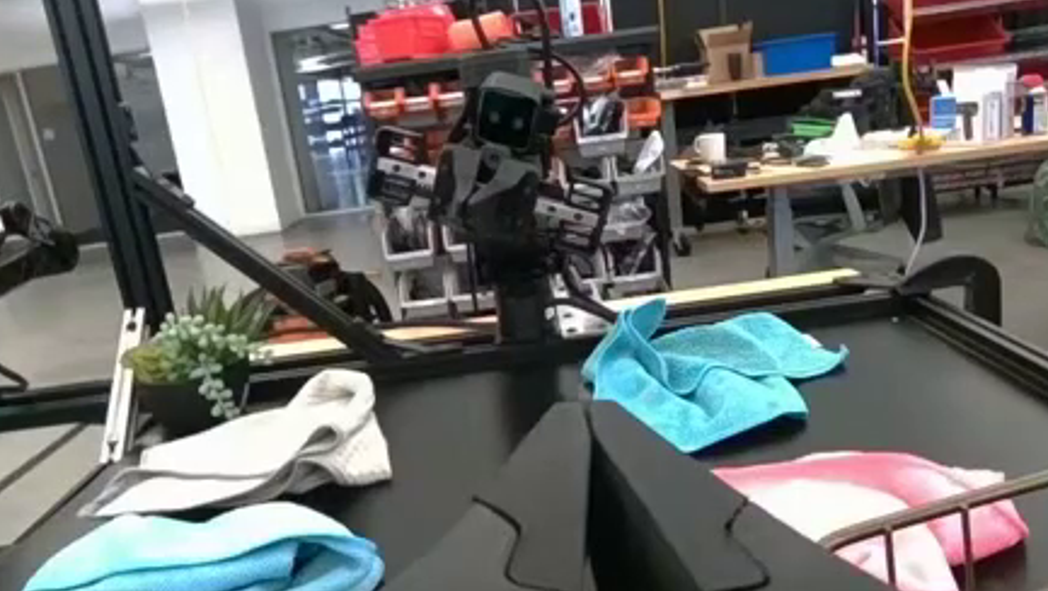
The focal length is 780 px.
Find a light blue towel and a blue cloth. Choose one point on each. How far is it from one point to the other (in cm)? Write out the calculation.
Light blue towel: at (272, 551), depth ≈ 40.6 cm
Blue cloth: at (703, 381), depth ≈ 62.2 cm
Difference across the image ≈ 28.7 cm
Depth difference = 62.2 − 40.6 = 21.6 cm
Total distance = √(difference across the image² + depth difference²) = √(28.7² + 21.6²) = 35.9 cm
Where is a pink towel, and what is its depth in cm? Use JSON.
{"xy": [831, 490], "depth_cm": 41.2}
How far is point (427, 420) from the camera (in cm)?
66.2
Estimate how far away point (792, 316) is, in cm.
74.9
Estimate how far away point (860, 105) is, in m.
2.642
